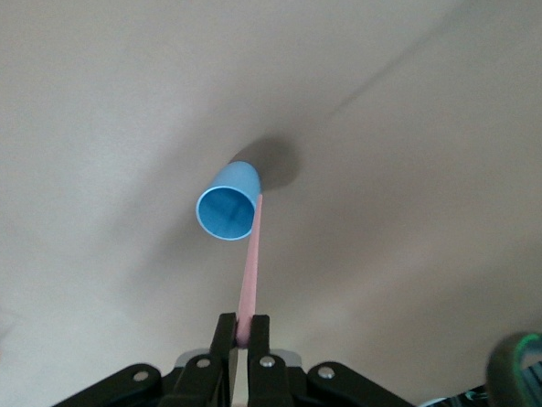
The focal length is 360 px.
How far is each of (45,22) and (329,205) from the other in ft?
1.467

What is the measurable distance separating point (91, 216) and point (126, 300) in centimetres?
19.3

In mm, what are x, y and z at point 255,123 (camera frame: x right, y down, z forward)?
(-21, -108, 480)

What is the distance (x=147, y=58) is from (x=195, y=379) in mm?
438

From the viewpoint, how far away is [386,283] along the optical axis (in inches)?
23.80

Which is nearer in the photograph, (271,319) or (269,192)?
(269,192)

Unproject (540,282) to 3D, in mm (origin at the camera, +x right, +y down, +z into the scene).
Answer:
(442, 129, 578)

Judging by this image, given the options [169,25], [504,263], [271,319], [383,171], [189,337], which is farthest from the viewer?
[189,337]

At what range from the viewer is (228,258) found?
604 mm

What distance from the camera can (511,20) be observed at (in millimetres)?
396

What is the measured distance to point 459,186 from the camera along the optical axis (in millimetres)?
503

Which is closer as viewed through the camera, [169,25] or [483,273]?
[169,25]

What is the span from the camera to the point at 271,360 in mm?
118

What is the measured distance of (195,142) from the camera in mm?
502

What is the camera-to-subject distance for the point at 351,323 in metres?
0.660

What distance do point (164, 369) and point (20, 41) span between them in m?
0.673

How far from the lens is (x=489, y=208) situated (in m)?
0.517

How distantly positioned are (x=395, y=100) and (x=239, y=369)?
0.627 metres

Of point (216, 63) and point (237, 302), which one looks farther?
point (237, 302)

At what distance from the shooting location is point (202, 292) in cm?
65.0

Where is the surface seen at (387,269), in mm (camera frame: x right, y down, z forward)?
(194, 109, 588)

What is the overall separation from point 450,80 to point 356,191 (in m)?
0.187

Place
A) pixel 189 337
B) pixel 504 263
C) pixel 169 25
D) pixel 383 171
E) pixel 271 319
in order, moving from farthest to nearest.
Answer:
pixel 189 337 → pixel 271 319 → pixel 504 263 → pixel 383 171 → pixel 169 25
